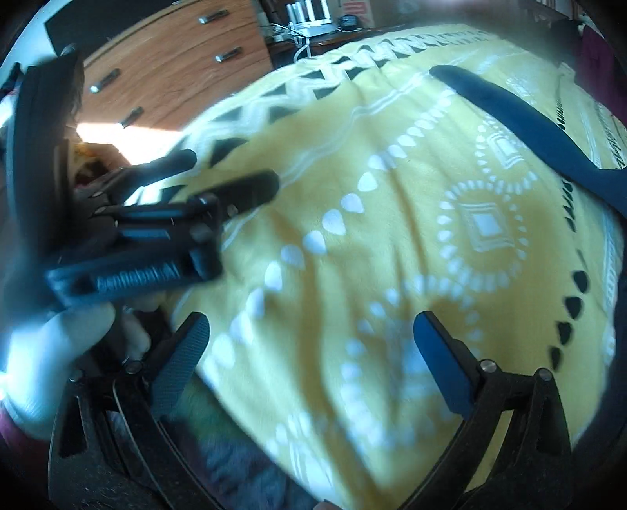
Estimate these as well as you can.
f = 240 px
1. Point [408, 311] is how far from the camera?
(A) 27 cm (B) 15 cm
(B) 15 cm
2. How far off is point [292, 195] from whoever took this picture?
(A) 21 cm (B) 11 cm
(A) 21 cm
3. For this image, determine the depth of point [368, 396].
(A) 12 cm (B) 7 cm
(A) 12 cm
4. I'm trying to tell which is farther from the camera, point [505, 214] or point [316, 398].
(A) point [505, 214] (B) point [316, 398]
(A) point [505, 214]
5. Looking at this photo, what's the depth of point [414, 385]?
(A) 12 cm (B) 7 cm
(A) 12 cm
6. Has point [411, 140] got more than 9 cm of space between it and the camera?
(A) Yes (B) No
(A) Yes
